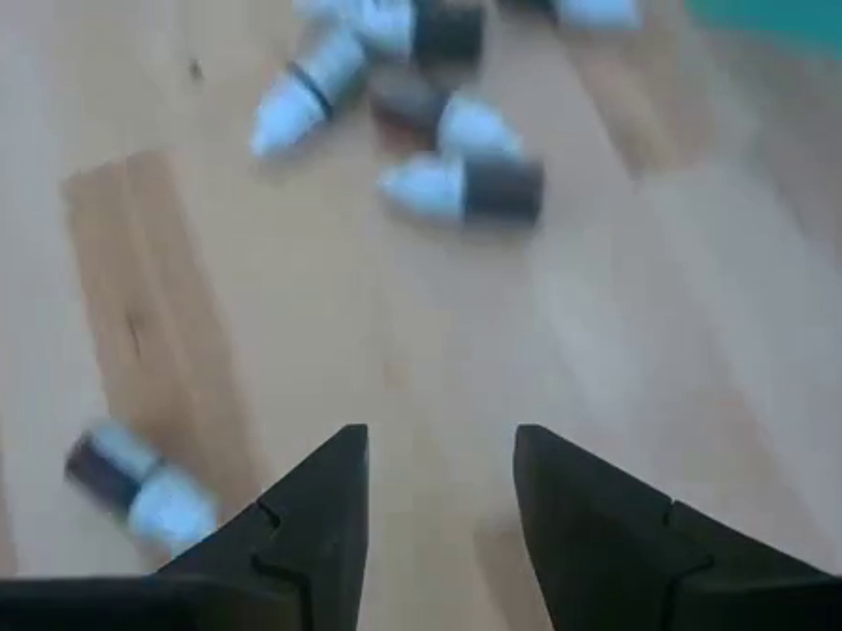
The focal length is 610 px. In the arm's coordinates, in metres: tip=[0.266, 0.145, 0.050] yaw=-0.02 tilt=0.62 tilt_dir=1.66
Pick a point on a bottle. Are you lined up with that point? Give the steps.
Bottle: at (313, 87)
Going straight down, the gripper lands at: (439, 466)
Offset right in the image: about -0.037 m
Offset up in the image: about 0.115 m
Image right, in the arm's axes = (cos(yaw), sin(yaw)) = (cos(-0.02), sin(-0.02)) = (1.000, -0.020)
Image up, in the arm's axes = (-sin(yaw), cos(yaw)) = (0.020, 1.000)
Move = offset right * image right + offset up * image up = -0.037 * (1.000, -0.020) + 0.115 * (0.020, 1.000) = (-0.035, 0.116) m
Goal = tip + move = (0.266, 0.145) + (-0.035, 0.116) = (0.231, 0.261) m
Length of the move = sqrt((-0.035)^2 + 0.116^2) = 0.121 m
Lined up (within 0.02 m)? 0.121 >= 0.02, so no
